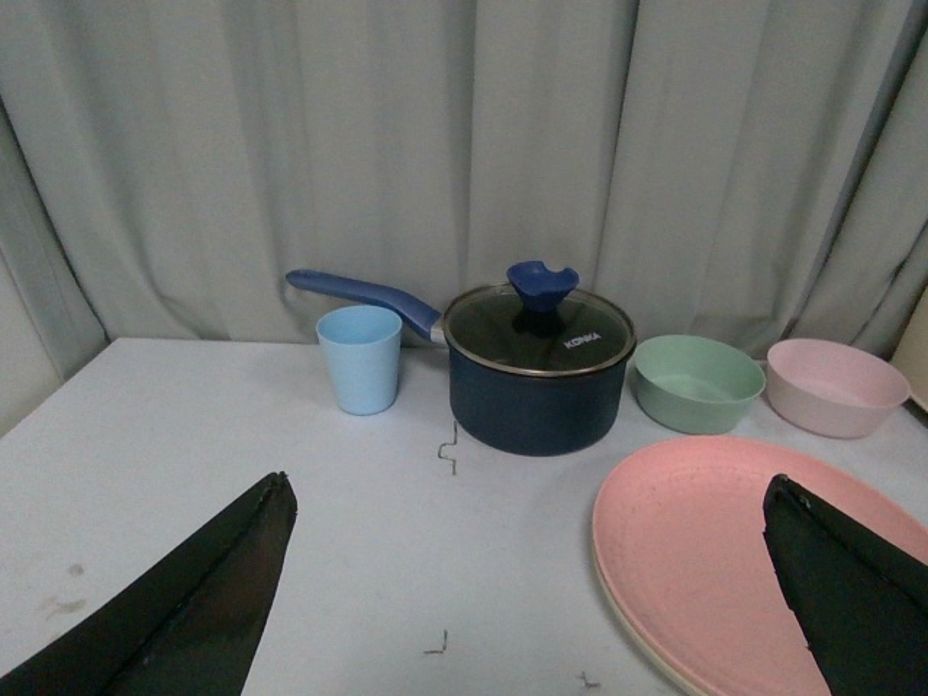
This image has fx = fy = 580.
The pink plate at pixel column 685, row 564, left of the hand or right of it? That's right.
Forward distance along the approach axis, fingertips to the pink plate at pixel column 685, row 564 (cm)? I'd say 18.9 centimeters.
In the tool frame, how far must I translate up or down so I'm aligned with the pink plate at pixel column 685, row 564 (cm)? It's 24.6 centimeters down in the gripper's frame.
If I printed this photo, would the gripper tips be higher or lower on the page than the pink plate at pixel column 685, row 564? The gripper tips are higher in the photo.
